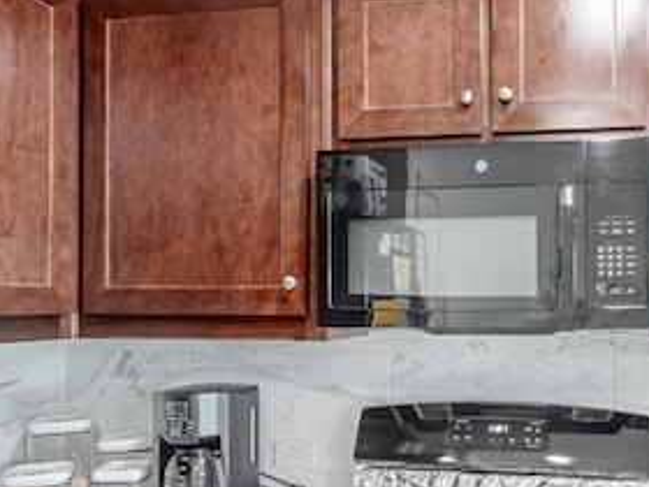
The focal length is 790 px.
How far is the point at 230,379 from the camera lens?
86.3 inches

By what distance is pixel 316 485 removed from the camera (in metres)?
2.08

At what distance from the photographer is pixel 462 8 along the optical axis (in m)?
1.68

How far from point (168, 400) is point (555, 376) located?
0.93 meters

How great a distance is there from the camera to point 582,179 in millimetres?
1515

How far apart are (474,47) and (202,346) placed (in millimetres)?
1098

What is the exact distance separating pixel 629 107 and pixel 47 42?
1278 millimetres

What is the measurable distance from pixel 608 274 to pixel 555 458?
52cm

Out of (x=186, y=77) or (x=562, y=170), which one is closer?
(x=562, y=170)

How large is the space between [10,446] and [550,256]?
1529 millimetres

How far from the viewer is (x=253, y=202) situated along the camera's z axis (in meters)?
1.80

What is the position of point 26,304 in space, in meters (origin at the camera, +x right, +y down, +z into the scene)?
(-0.63, 0.14, 1.77)

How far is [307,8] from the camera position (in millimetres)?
1787

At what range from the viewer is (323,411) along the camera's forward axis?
6.85ft

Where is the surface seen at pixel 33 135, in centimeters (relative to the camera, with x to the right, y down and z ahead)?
(-62, -23, 183)

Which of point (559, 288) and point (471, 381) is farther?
point (471, 381)

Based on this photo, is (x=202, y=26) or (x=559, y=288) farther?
(x=202, y=26)

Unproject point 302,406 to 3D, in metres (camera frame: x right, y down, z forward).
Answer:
(-0.05, 0.44, 2.11)

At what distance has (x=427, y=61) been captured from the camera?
170 centimetres

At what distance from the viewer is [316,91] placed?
1.77m

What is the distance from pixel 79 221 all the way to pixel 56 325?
0.82ft
